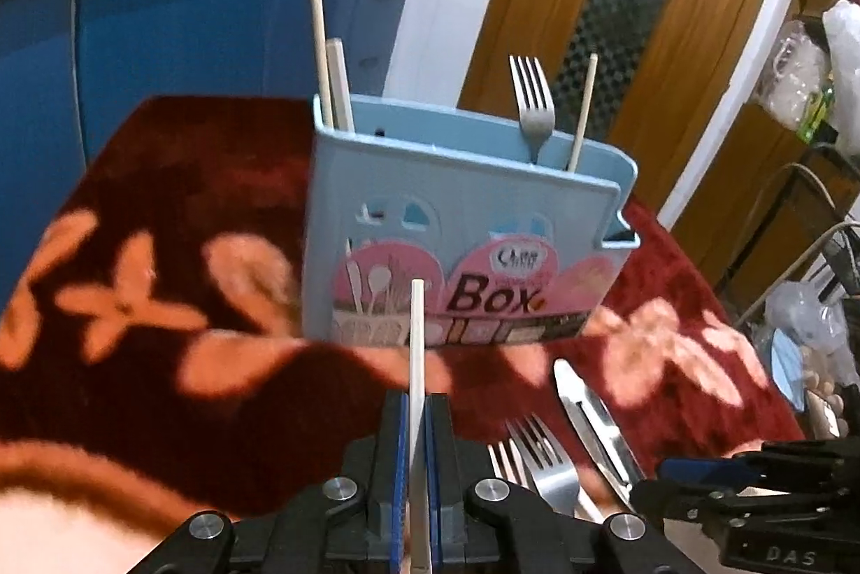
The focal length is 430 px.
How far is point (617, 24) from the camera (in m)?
1.14
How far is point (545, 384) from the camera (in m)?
0.23
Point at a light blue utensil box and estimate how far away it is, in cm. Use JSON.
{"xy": [517, 250], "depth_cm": 20.4}
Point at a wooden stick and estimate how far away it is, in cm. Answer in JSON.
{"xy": [334, 50], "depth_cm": 18.0}
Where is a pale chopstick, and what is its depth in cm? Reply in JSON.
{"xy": [326, 98], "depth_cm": 18.9}
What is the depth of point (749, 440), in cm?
23.5
